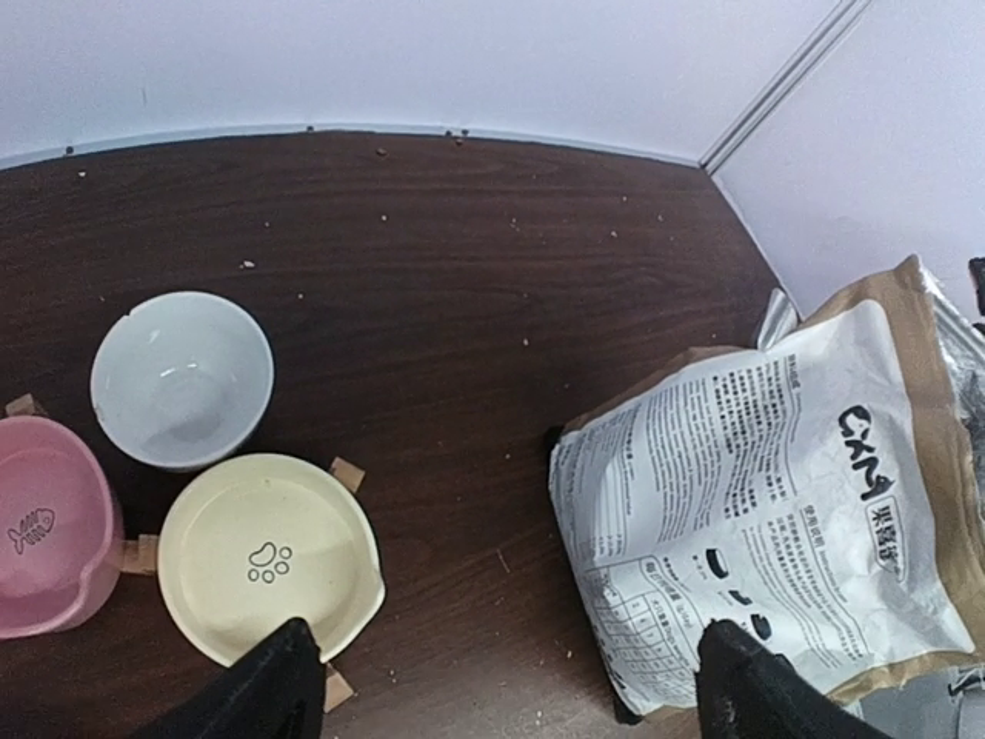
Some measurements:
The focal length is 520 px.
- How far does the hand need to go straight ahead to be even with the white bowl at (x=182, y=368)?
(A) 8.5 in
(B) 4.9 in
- A
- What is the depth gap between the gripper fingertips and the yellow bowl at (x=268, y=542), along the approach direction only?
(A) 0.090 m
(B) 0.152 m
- B
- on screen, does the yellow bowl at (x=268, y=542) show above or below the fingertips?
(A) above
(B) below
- A
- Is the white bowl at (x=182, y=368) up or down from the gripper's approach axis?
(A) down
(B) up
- A
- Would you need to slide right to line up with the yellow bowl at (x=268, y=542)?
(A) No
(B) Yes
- A
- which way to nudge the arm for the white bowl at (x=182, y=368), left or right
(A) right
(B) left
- B
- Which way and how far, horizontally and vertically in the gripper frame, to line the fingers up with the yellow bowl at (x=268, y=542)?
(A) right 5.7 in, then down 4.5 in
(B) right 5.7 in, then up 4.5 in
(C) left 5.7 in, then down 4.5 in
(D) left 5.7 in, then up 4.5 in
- C
